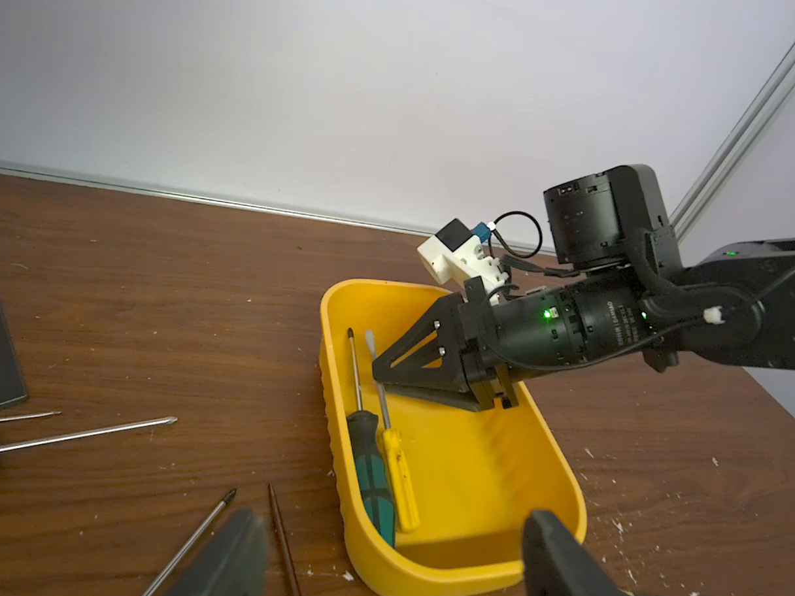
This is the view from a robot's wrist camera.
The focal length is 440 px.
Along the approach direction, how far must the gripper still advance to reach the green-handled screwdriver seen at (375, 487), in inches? 5.3 inches
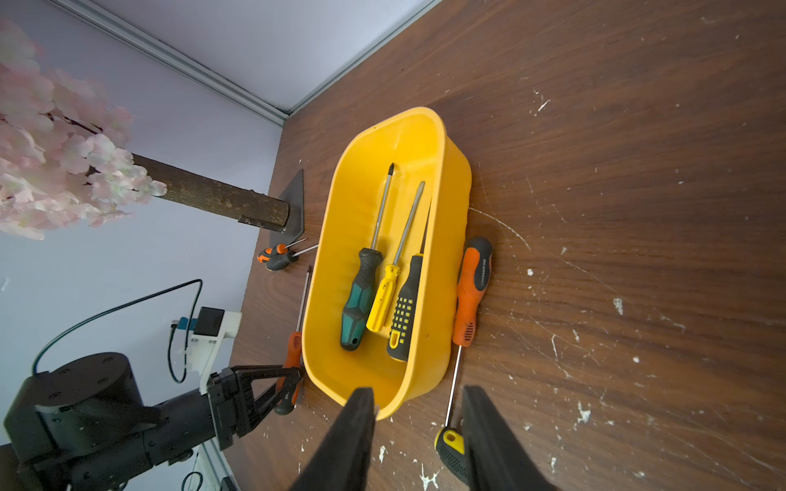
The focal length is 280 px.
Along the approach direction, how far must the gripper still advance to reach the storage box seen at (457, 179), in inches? 7.0 inches
